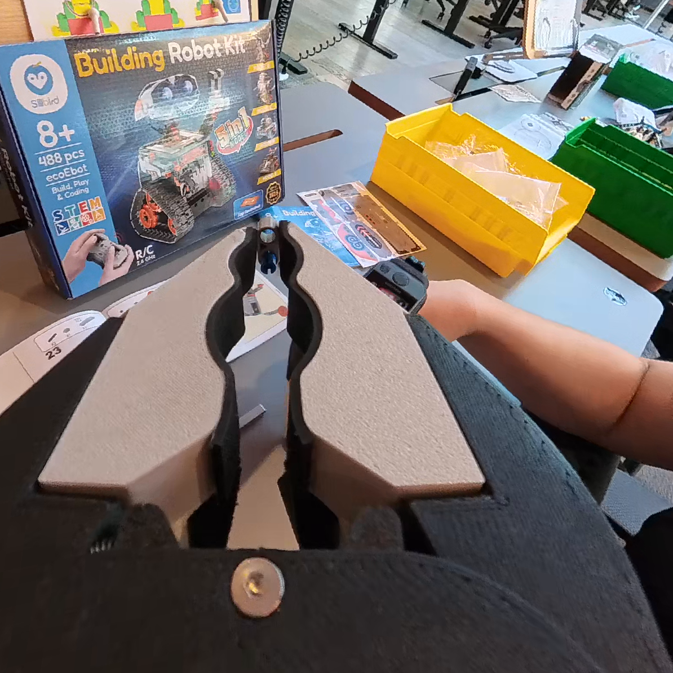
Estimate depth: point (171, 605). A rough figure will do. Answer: About 5 centimetres.
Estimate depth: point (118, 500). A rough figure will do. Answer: About 6 centimetres.
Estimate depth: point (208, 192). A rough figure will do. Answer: About 49 centimetres.
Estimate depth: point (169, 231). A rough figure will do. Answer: About 47 centimetres.
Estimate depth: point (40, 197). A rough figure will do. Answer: About 34 centimetres.
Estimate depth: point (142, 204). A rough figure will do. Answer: About 42 centimetres.
